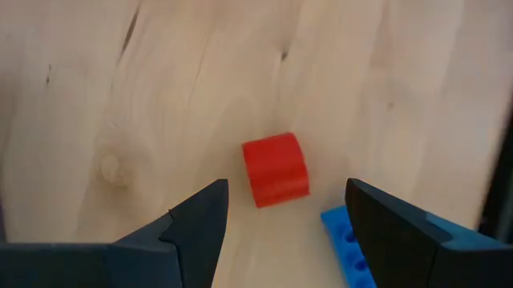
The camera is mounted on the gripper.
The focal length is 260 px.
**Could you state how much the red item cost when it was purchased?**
The purchase price of the red item cannot be determined from the photo.

**Can you estimate how wide the red block at (276, 169) actually is? Reply in plain English.**
The estimated width of the red block at (276, 169) is 0.032 metres.

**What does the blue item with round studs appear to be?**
It appears to be a toy building brick.

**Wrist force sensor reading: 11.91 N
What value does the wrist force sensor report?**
The wrist force sensor reports 11.91 N.

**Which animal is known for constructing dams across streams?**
The beaver.

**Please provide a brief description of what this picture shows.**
A small red block lies on a pale wooden surface between two black gripper fingers, with a blue studded piece partly hidden behind one of the fingers.

